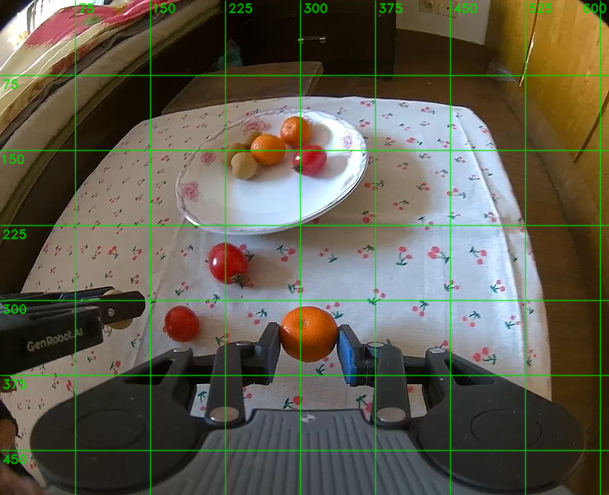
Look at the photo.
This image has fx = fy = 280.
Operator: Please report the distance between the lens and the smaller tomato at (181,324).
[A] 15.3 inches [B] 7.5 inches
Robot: [B]
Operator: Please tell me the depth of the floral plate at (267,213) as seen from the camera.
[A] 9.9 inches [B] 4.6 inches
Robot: [A]
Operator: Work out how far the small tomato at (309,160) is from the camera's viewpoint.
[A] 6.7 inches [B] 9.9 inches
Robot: [B]
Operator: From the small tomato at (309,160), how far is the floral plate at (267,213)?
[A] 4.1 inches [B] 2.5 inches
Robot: [B]
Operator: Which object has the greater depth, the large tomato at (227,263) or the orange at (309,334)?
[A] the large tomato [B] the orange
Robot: [A]
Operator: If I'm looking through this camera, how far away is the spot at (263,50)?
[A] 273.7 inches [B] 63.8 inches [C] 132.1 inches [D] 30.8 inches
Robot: [D]
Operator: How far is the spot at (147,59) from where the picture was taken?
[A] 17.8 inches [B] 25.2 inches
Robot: [A]
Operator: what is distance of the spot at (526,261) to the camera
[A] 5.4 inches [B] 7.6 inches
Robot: [B]
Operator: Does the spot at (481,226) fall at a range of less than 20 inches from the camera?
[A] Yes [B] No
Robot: [A]
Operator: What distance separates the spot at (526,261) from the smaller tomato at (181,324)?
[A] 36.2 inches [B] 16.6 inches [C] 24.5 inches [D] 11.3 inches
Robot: [D]
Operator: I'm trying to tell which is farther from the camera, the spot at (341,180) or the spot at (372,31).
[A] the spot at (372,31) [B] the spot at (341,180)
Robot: [A]
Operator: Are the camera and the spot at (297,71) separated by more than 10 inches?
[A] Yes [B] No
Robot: [A]
